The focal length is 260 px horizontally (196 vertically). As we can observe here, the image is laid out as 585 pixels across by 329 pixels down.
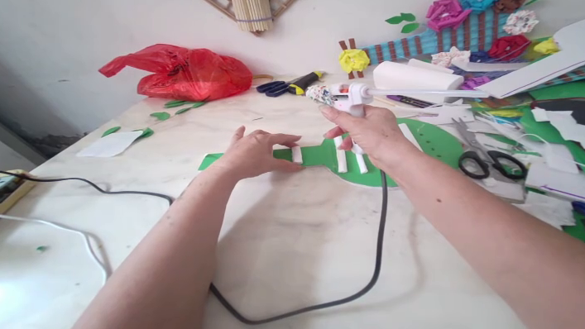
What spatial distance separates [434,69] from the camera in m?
0.413

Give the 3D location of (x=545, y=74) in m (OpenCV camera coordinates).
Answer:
(0.394, -0.183, 0.359)

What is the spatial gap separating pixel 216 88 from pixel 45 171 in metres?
0.356

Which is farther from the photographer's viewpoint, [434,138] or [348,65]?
[348,65]

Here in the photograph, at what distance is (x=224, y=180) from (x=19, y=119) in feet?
4.456

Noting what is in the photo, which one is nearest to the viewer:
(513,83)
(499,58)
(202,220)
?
(202,220)

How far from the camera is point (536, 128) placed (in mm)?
325

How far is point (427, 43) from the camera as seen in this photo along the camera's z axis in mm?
503

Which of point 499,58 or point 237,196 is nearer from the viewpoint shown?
point 237,196

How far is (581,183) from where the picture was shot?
0.274 meters

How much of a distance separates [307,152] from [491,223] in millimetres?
245

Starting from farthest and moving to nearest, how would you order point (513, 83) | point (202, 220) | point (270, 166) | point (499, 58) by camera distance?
point (499, 58) → point (513, 83) → point (270, 166) → point (202, 220)

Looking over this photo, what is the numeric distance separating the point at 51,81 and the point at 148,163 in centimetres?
74.9

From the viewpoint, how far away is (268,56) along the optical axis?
2.070 ft

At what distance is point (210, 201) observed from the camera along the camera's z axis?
271mm

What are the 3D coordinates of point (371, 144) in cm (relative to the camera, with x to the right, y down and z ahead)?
(7.8, -2.6, 25.1)

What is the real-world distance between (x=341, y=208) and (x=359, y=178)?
0.186 feet

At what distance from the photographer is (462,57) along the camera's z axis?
493 millimetres

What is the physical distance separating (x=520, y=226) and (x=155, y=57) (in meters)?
0.754

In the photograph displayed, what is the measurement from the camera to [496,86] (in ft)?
1.231

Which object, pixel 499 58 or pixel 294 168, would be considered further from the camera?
pixel 499 58

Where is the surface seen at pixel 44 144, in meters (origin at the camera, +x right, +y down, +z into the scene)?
(-1.161, -0.133, 1.264)

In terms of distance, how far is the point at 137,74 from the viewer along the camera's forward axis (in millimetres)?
707
